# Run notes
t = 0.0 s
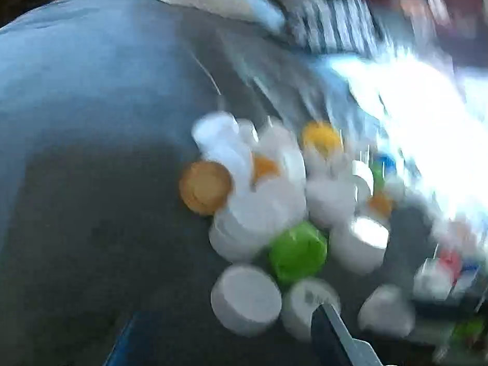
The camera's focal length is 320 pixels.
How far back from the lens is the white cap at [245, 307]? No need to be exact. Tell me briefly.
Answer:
Looks like 5 in.
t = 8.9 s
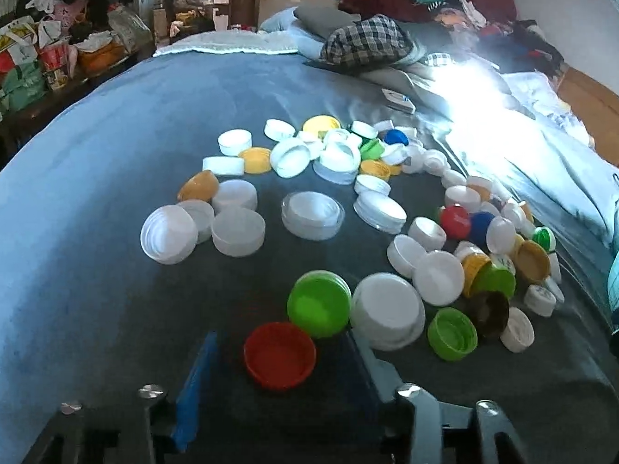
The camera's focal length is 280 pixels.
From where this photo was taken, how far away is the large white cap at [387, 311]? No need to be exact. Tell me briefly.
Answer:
Its depth is about 5 in.
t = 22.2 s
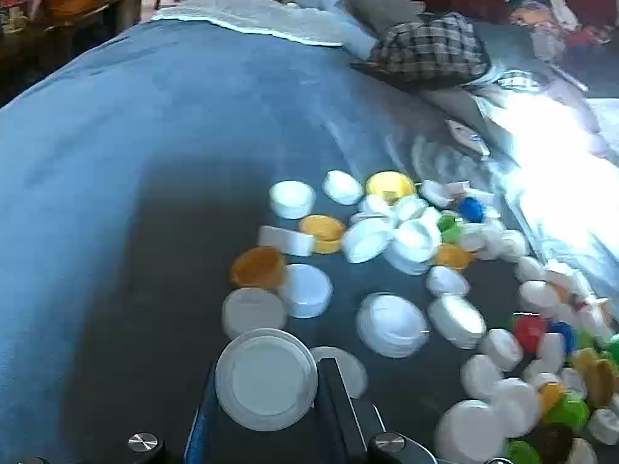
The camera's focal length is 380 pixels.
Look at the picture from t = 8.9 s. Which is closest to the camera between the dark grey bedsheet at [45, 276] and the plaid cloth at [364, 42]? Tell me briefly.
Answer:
I'd say the dark grey bedsheet.
